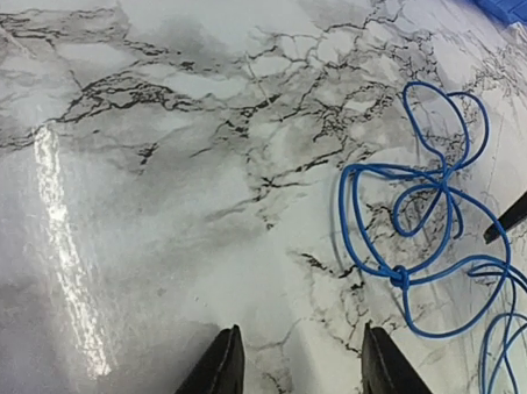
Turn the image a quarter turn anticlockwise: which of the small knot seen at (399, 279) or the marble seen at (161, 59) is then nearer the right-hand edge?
The small knot.
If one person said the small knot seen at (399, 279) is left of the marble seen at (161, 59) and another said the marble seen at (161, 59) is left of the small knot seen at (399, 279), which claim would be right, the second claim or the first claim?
The second claim.
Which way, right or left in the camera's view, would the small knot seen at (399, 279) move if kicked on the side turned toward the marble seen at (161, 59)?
Right.
